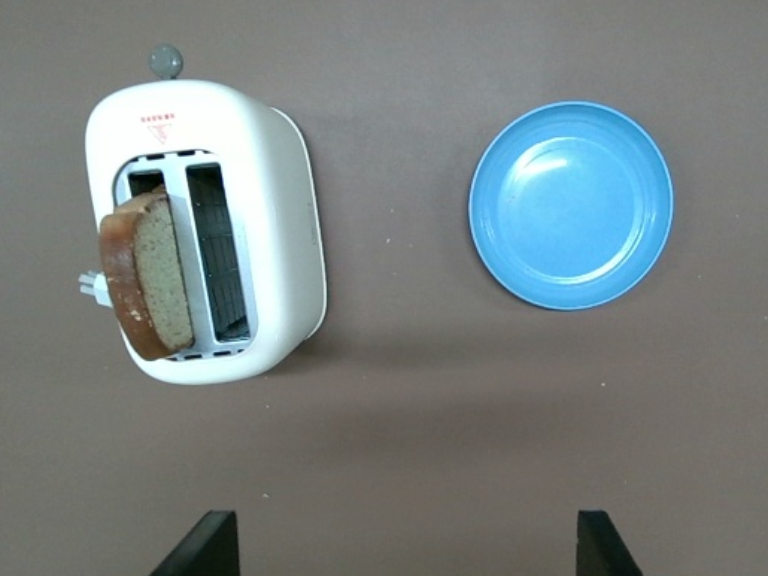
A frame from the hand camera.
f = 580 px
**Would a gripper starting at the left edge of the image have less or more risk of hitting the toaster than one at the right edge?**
More

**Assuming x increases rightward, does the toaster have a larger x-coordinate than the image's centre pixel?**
No

